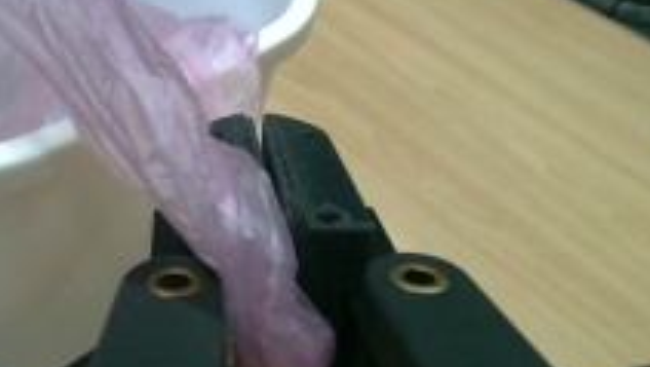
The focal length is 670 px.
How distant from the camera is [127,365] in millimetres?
58

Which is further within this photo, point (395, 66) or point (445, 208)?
point (395, 66)

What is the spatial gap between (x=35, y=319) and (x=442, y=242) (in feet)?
0.703

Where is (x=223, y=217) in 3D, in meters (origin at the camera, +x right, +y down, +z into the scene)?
(-0.012, 0.004, 0.079)

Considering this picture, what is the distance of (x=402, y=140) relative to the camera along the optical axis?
0.375 metres

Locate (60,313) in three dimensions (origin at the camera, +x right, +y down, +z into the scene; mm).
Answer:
(-65, 32, 160)

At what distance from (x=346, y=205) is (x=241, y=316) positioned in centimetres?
1.8

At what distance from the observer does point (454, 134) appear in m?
0.388

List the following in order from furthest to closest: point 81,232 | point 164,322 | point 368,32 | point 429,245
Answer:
point 368,32 → point 429,245 → point 81,232 → point 164,322

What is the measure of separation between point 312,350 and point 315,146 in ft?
0.101

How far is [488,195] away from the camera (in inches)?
14.25

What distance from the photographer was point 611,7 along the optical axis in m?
1.961

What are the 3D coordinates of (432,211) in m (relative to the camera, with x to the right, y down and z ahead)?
(0.051, 0.013, 0.344)

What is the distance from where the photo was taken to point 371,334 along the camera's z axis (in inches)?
2.82

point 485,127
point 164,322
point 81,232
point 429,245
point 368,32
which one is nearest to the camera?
point 164,322

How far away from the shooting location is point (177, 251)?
3.16 inches

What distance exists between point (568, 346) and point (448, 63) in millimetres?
191

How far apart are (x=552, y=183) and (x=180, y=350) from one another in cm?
34.5

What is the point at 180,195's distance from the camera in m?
0.080

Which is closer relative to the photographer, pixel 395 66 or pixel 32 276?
pixel 32 276

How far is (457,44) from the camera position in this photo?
45.1cm

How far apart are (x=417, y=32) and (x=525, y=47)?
0.073 m

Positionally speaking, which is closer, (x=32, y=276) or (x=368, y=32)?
(x=32, y=276)
